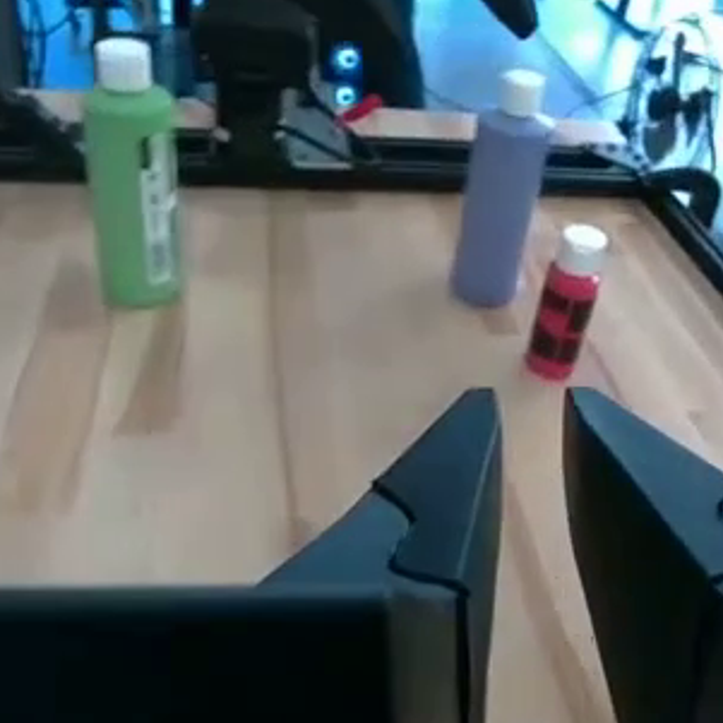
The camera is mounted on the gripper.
Q: If the robot shifts sideways to the camera's left, does it go toward or away from the purple bottle at (512, 140)?
A: away from
Q: If a horizontal line swept up the image from its bottom edge, which would it touch first, the red bottle at (570, 287) or the purple bottle at (512, 140)?
A: the red bottle
